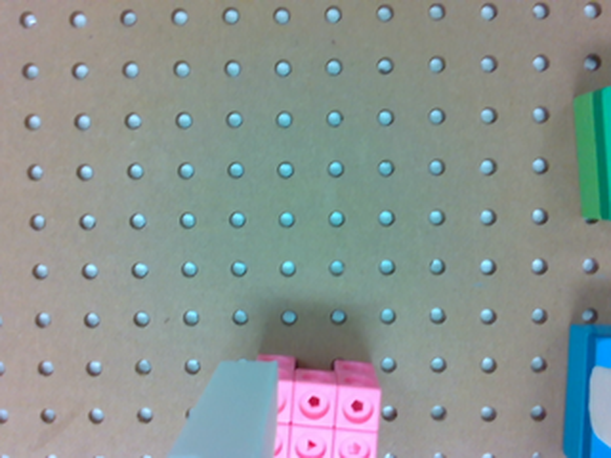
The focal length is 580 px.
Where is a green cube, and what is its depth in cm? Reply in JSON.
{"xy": [592, 151], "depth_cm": 27.4}
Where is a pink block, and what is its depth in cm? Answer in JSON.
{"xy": [329, 409], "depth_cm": 25.7}
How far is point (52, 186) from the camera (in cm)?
29.0
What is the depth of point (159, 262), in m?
0.292
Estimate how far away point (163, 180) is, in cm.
28.9
